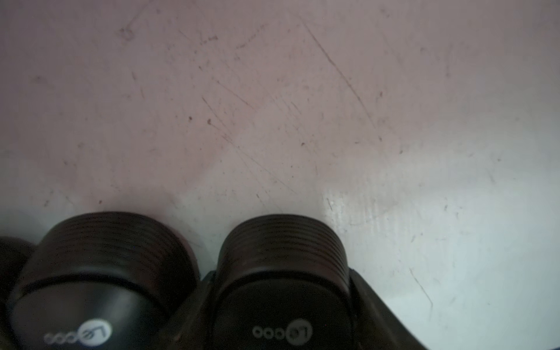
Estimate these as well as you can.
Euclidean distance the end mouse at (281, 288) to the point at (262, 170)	4.6 cm
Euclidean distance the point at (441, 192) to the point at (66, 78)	17.6 cm
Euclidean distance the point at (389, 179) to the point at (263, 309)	7.9 cm
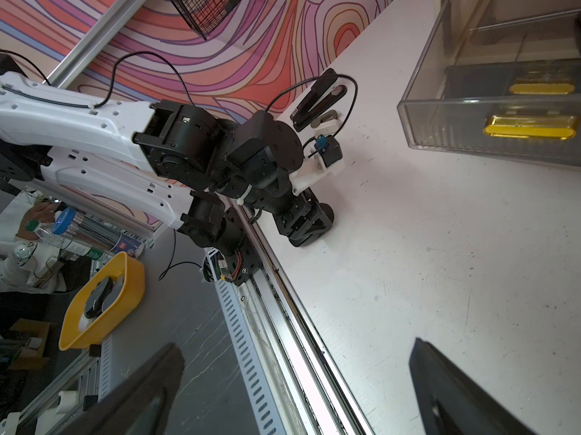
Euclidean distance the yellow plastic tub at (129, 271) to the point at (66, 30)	48.9 cm
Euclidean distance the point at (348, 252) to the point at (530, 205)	25.7 cm
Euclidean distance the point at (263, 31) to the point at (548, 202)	67.4 cm
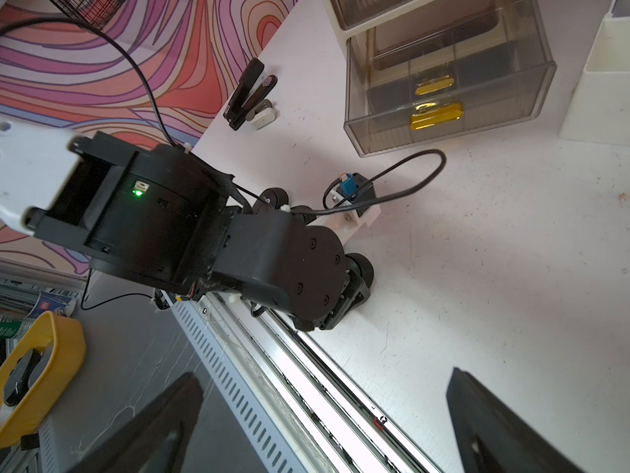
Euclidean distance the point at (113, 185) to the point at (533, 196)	40.8 cm
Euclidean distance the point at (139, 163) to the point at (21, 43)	60.4 cm
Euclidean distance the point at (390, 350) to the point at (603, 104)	33.7 cm
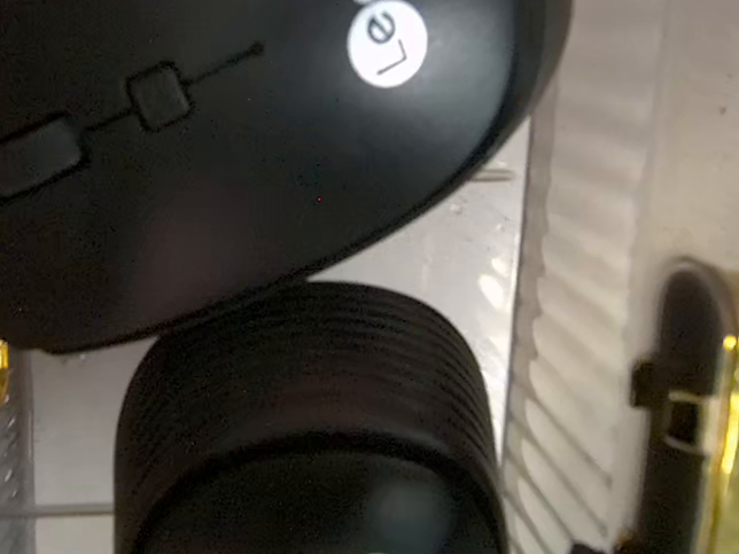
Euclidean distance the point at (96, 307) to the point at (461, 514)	5.6 cm
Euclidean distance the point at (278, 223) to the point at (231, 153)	1.1 cm
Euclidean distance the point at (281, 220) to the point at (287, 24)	2.3 cm
